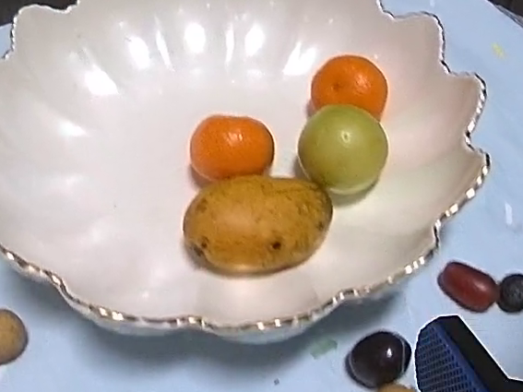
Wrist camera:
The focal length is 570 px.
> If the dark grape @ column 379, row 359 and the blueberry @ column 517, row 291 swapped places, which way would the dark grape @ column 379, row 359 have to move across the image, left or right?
Right
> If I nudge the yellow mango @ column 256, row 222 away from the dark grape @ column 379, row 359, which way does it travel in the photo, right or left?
Left
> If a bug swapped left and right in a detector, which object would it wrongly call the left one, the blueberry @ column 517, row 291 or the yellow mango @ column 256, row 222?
The blueberry
